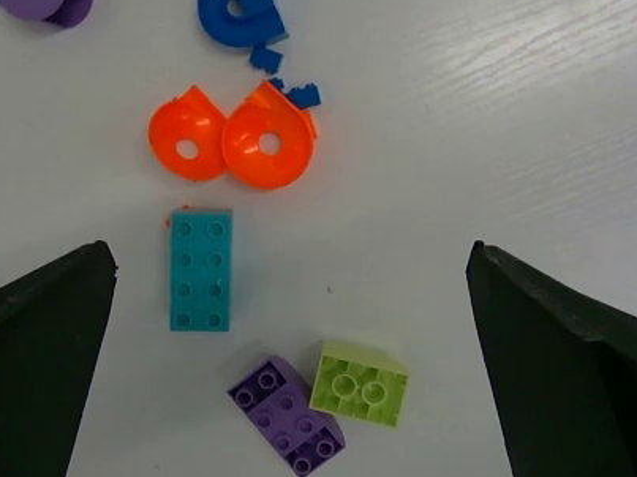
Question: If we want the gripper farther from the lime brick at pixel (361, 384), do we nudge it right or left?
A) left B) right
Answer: A

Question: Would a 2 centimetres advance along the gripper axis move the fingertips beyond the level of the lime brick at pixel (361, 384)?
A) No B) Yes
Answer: A

